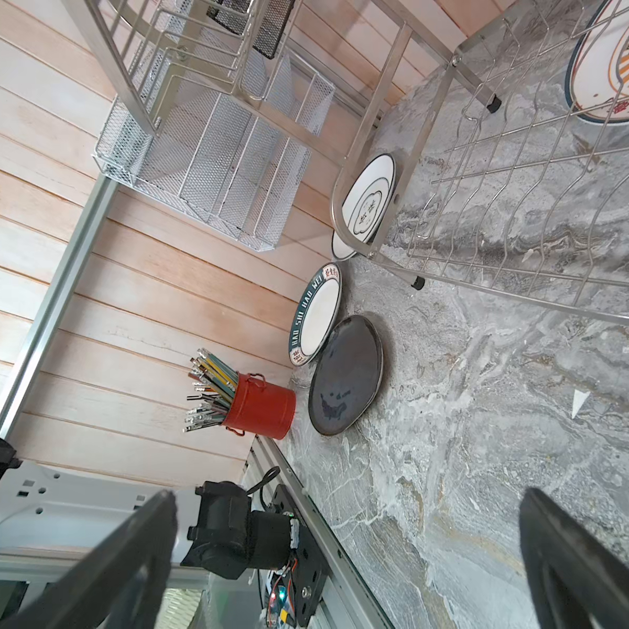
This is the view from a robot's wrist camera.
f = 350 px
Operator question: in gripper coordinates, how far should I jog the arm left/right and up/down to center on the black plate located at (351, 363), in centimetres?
right: 1.2; down: 20.9
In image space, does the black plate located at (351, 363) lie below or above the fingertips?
above
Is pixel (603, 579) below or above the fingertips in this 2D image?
below
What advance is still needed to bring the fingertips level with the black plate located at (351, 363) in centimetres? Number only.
36.2
